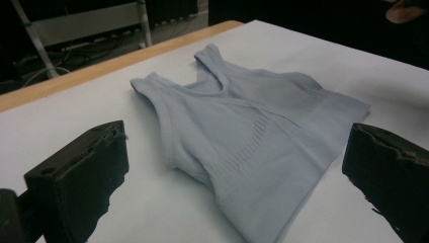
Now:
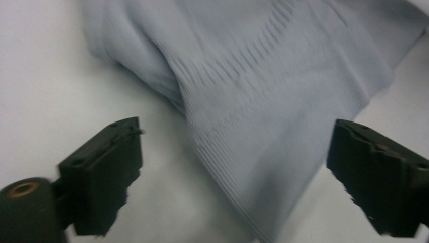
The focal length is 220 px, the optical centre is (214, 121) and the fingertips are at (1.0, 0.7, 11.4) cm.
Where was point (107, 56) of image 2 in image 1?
[173, 166]
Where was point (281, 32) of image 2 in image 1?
[261, 139]
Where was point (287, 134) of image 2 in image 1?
[271, 194]
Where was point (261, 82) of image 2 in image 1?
[251, 168]
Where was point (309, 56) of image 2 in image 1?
[278, 149]
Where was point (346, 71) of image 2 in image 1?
[305, 153]
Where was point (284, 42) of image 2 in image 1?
[263, 143]
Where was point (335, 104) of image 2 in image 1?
[301, 174]
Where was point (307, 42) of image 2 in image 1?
[276, 141]
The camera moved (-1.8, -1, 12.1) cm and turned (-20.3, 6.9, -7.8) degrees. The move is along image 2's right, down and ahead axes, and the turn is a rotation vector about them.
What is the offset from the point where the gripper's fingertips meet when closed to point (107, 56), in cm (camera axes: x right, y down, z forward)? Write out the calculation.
Match in image 1: (173, 166)
Lens distortion: small
With the camera's turn undone = (173, 166) rotated by (20.3, -6.9, 7.8) degrees = (144, 79)
Parallax in x = 144 - 107 = 37 px
Pixels from centre = 144 - 214 = -70 px
Depth = (focal length * move right - pixels from centre * move ahead) / parallax = (220 * (-1.8) - (-70) * 12.1) / 37 = (-396 - (-847)) / 37 = 451 / 37 = 12.2 cm
Right of the camera = (x - centre x) * depth / focal length = (107 - 214) * 12.2 / 220 = -5.9 cm
Down from the camera = (y - centre y) * depth / focal length = (56 - 121) * 12.2 / 220 = -3.6 cm
Offset = (right, down, depth) - fingertips = (-5.9, -3.6, 12.2) - (1.0, 0.7, 11.4) = (-6.9, -4.3, 0.8) cm
Between the fingers? no
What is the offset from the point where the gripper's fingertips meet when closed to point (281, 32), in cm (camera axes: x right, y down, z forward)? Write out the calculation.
Match in image 1: (261, 139)
Lens distortion: small
With the camera's turn undone = (261, 139) rotated by (20.3, -6.9, 7.8) degrees = (237, 65)
Parallax in x = 237 - 281 = -44 px
Pixels from centre = 237 - 214 = 23 px
Depth = (focal length * move right - pixels from centre * move ahead) / parallax = (220 * (-1.8) - 23 * 12.1) / (-44) = (-396 - 278.3) / (-44) = -674.3 / (-44) = 15.3 cm
Right of the camera = (x - centre x) * depth / focal length = (281 - 214) * 15.3 / 220 = 4.7 cm
Down from the camera = (y - centre y) * depth / focal length = (32 - 121) * 15.3 / 220 = -6.2 cm
Offset = (right, down, depth) - fingertips = (4.7, -6.2, 15.3) - (1.0, 0.7, 11.4) = (3.7, -6.9, 3.9) cm
Between the fingers? no
